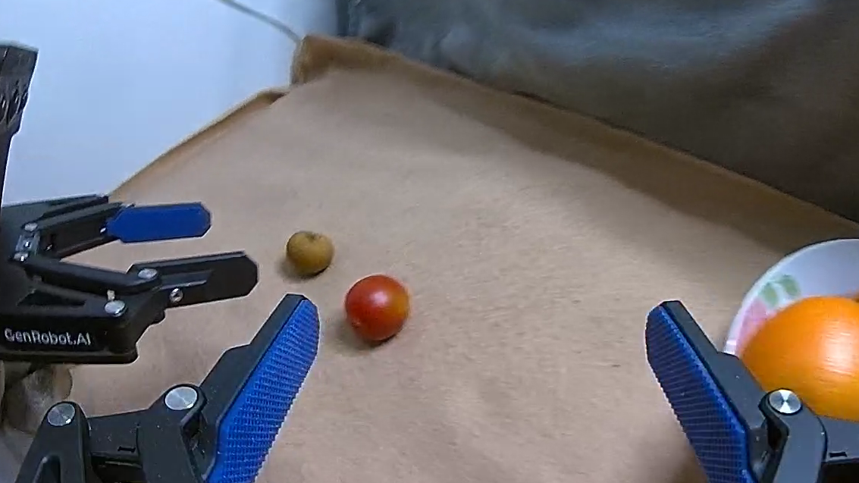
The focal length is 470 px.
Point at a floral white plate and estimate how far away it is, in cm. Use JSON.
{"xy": [822, 261], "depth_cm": 18.5}
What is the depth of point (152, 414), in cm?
6.1
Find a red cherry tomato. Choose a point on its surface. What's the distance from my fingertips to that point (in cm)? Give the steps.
Where the fingertips would meet: at (482, 307), depth: about 12.9 cm
Red cherry tomato: at (376, 302), depth: about 21.1 cm
Forward = object depth - fingertip depth = 21.1 - 12.9 = 8.2 cm
Right of the fingertips: about -4.9 cm
Down from the fingertips: about 2.2 cm
Distance = sqrt(forward^2 + right^2 + down^2) = sqrt(8.2^2 + (-4.9)^2 + 2.2^2) = 9.8 cm
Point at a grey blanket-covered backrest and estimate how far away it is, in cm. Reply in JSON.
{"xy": [763, 15], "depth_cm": 18.5}
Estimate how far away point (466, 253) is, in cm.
25.5
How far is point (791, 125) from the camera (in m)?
0.20
